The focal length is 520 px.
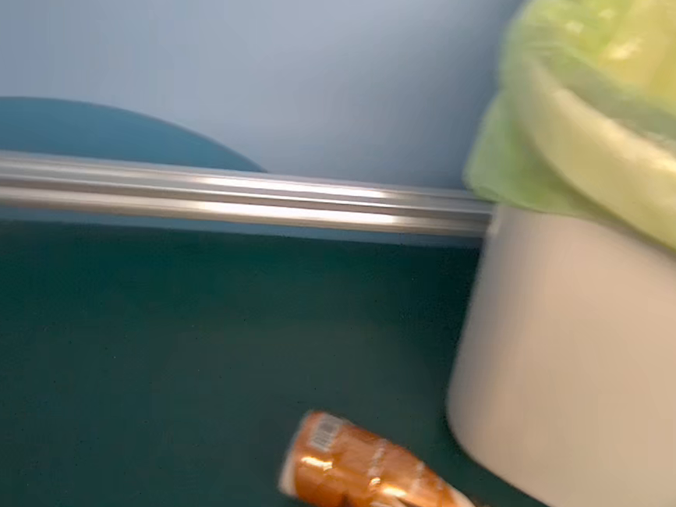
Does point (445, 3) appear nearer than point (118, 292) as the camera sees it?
Yes

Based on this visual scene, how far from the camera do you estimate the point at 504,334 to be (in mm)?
285

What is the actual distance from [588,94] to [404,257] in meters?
0.37

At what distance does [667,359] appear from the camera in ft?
0.73

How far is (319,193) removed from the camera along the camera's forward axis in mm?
474

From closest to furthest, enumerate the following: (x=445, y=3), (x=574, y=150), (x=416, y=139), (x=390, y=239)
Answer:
(x=574, y=150)
(x=445, y=3)
(x=416, y=139)
(x=390, y=239)

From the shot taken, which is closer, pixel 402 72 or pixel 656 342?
pixel 656 342

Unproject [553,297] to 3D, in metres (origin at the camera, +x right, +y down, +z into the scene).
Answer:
(0.109, 0.021, 0.246)

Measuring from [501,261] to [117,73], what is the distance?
323 millimetres

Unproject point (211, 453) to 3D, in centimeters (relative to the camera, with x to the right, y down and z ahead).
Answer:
(-8.9, 13.9, 39.5)

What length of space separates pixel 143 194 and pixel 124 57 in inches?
3.75

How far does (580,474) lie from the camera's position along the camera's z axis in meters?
0.31

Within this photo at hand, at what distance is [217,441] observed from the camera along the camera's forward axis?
402mm

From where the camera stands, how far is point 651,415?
25.1 cm

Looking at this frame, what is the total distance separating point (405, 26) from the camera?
1.361ft

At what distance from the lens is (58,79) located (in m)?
0.44

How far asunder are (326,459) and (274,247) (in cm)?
24.8

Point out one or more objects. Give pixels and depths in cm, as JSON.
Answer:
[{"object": "bin", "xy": [614, 388], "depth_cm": 25.5}]
